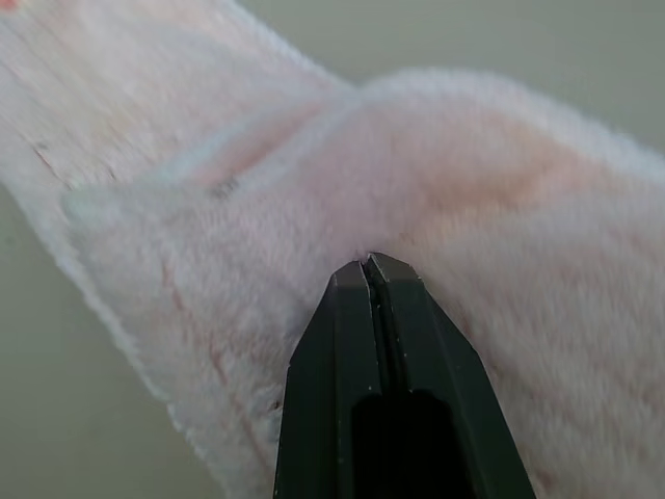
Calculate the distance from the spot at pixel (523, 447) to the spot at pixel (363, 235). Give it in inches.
About 2.1 inches, straight-line.
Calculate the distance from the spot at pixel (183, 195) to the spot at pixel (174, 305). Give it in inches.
About 1.2 inches, straight-line.
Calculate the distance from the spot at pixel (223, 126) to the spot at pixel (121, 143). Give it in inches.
About 1.3 inches, straight-line.
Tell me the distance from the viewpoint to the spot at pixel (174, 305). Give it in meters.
0.084 meters.
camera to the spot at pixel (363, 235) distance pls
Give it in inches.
Maybe 3.8 inches.
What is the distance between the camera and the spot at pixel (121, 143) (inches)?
It's 4.8 inches away.
